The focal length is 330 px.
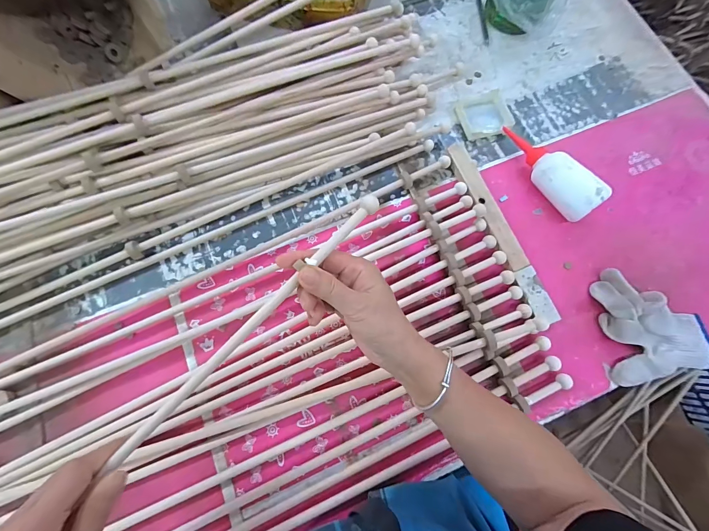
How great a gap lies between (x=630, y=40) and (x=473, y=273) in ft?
1.799

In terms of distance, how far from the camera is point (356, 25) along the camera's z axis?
1.659 ft

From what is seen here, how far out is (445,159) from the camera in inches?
19.39

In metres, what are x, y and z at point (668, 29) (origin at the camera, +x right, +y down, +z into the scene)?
(0.900, -0.678, 0.935)

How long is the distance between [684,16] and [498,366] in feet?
3.578

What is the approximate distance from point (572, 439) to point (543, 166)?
787mm

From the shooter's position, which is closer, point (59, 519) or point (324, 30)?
point (59, 519)

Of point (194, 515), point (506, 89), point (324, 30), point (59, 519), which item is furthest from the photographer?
point (506, 89)

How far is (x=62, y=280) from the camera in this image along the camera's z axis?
44.3cm

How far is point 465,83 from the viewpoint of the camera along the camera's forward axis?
55.3 cm

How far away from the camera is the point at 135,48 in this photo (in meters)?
0.520

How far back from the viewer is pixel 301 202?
0.489 meters

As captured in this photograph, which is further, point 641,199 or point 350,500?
point 641,199

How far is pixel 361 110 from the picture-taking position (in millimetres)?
496

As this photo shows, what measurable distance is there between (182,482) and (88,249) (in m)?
0.328

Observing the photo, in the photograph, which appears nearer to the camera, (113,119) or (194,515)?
(194,515)

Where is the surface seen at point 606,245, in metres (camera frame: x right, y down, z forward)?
(0.379, -0.031, 0.491)

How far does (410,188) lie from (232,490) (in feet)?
1.488

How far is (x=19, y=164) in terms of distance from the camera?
392mm

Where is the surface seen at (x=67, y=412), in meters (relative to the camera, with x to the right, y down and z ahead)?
(-0.352, 0.180, 0.399)

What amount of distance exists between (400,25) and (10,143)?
0.555m

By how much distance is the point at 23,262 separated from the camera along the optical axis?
42.5cm

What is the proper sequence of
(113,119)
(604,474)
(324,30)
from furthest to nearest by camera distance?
(604,474), (324,30), (113,119)
